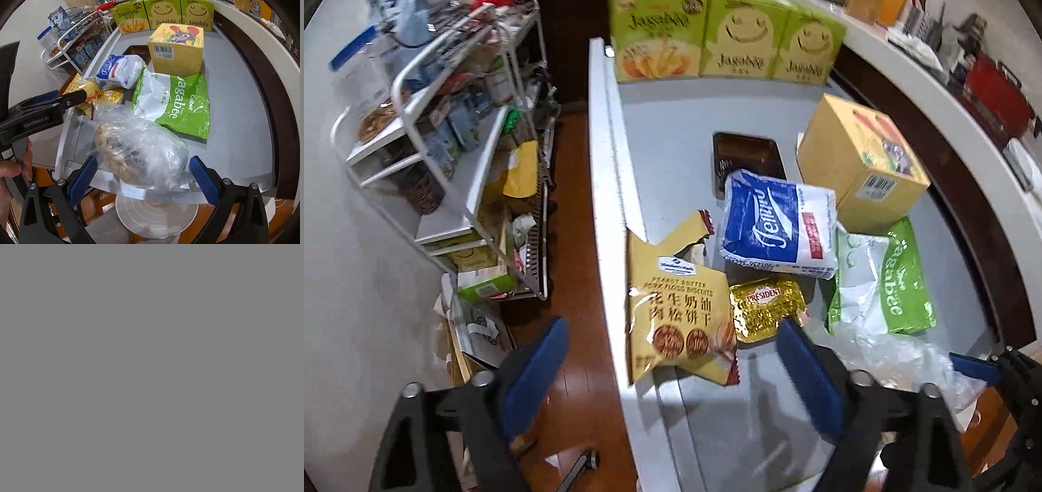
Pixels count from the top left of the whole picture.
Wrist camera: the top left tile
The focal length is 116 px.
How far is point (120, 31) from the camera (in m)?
0.284
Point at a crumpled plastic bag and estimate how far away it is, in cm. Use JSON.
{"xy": [138, 142], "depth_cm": 9.4}
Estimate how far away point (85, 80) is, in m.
0.171
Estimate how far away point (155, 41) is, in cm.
12.1
